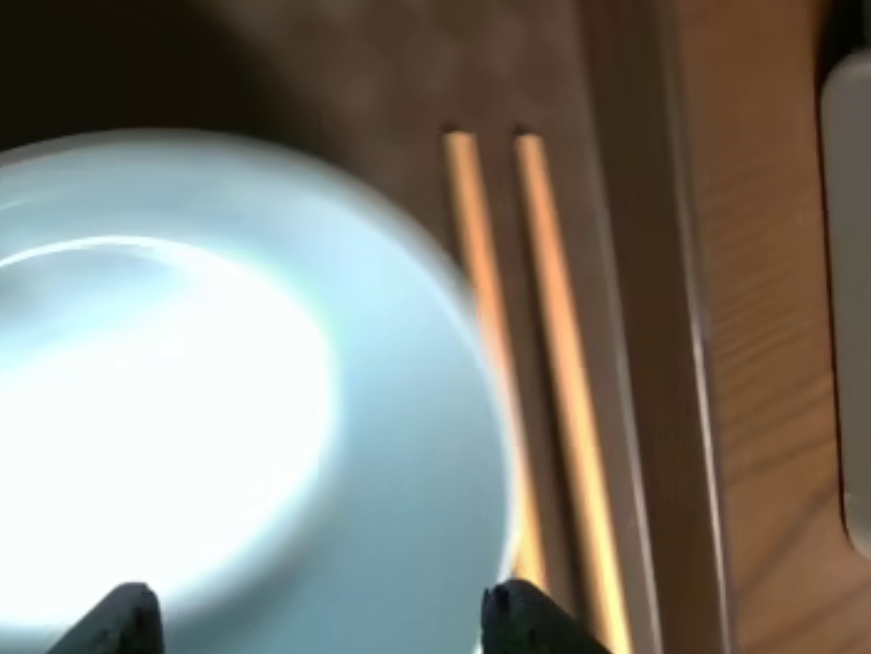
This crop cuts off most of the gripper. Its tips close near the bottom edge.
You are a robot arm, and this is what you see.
1. can u tell if the light-blue cup at (112, 371) is left or right of gripper
left
2. Looking at this photo, what's the depth of the light-blue cup at (112, 371)? Give it in cm. Round it. Digits only.
15
